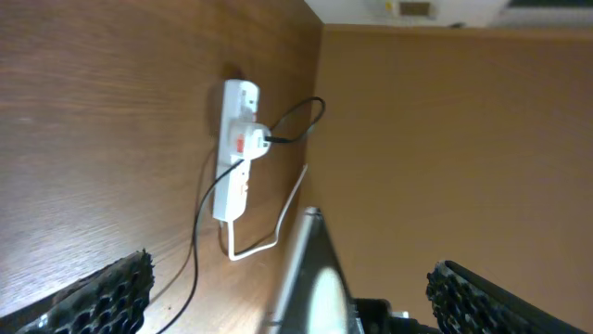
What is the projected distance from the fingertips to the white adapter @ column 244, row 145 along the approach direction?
roughly 0.30 m
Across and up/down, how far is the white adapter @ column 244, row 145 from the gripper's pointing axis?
0.07 m to the left / 0.08 m down
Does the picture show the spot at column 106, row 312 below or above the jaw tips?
below
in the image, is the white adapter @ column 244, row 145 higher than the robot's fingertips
yes
